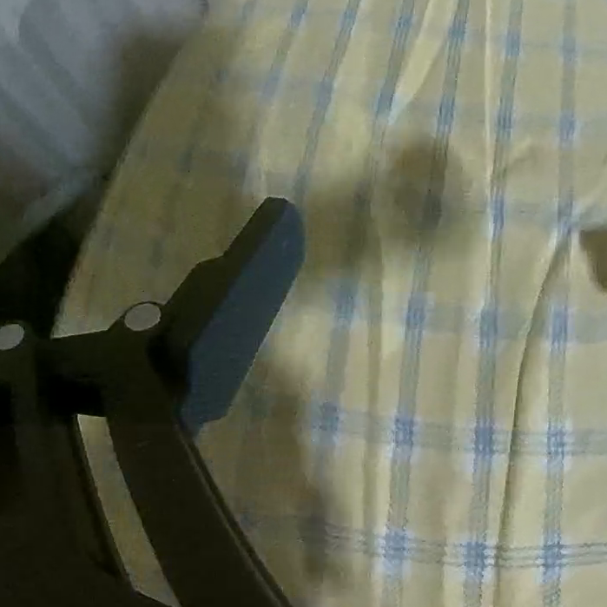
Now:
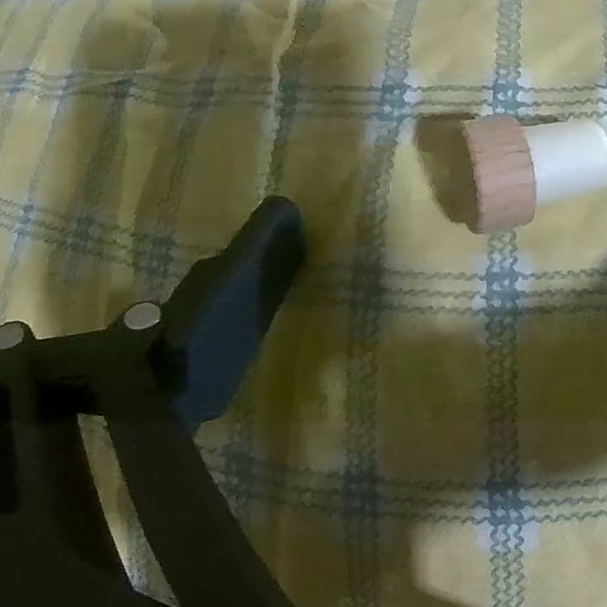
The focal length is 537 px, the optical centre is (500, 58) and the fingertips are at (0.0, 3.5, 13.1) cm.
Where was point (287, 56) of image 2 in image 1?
[492, 184]
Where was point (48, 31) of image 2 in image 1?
[261, 127]
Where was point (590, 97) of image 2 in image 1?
out of view
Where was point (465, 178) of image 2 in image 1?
out of view
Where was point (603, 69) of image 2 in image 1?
out of view
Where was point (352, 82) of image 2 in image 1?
[537, 207]
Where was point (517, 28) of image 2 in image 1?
out of view
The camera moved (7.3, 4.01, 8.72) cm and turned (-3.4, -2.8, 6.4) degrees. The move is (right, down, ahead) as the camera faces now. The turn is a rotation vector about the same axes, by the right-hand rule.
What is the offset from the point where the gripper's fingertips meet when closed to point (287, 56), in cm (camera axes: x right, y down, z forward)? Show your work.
In image 1: (492, 184)
Lens distortion: small
With the camera's turn undone = (492, 184) rotated by (3.4, 2.8, -6.4) degrees = (530, 150)
Parallax in x = 530 - 287 = 243 px
Pixels from centre = 530 - 500 = 30 px
Depth = (focal length * move right - pixels from centre * move ahead) / parallax = (537 * 7.3 - 30 * 8.72) / 243 = (3920.1 - 261.6) / 243 = 3658.5 / 243 = 15.1 cm
Right of the camera: about -6.3 cm
Down from the camera: about -0.1 cm
From the fingertips = (right, down, depth) - fingertips = (-6.3, -0.1, 15.1) - (0.0, 3.5, 13.1) = (-6.3, -3.6, 2.0) cm
If I closed now, would that point be between the fingertips? no
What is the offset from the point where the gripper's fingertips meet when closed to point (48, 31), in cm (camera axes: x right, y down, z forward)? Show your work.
In image 1: (261, 127)
Lens distortion: too large to triangulate
Estimated depth: about 14.6 cm
Right of the camera: about -16.8 cm
Down from the camera: about -1.0 cm
From the fingertips = (right, down, depth) - fingertips = (-16.8, -1.0, 14.6) - (0.0, 3.5, 13.1) = (-16.8, -4.5, 1.5) cm
If I closed now, would that point be between the fingertips? no
